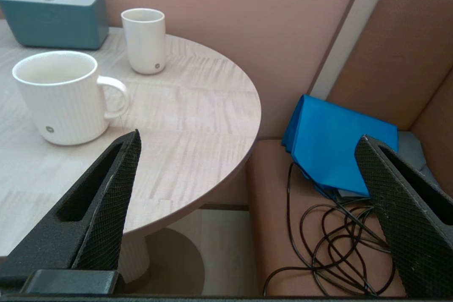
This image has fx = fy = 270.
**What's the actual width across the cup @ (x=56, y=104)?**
I'd estimate 9.6 centimeters.

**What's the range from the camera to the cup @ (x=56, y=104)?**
It's 31.0 centimeters away.

